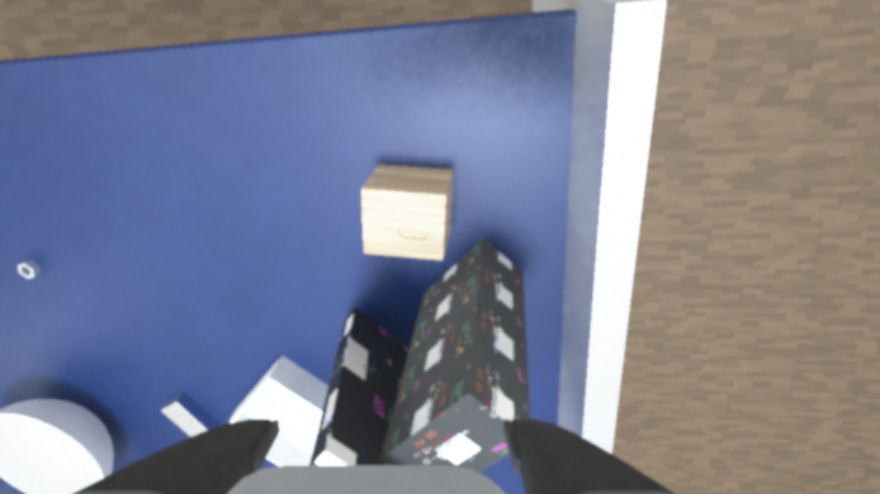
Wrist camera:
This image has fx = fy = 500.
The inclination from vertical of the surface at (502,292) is 0°.
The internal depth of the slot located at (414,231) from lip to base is 0.3 cm.
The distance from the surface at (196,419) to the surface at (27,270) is 23.9 cm.
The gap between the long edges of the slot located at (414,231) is 1.3 cm.
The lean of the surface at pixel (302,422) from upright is 90°.
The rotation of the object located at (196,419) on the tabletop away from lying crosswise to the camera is 55°.
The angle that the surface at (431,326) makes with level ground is 90°.
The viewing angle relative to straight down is 29°.
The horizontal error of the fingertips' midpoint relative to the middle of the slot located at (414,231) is 5.8 cm.
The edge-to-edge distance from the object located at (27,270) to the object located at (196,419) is 19.6 cm.
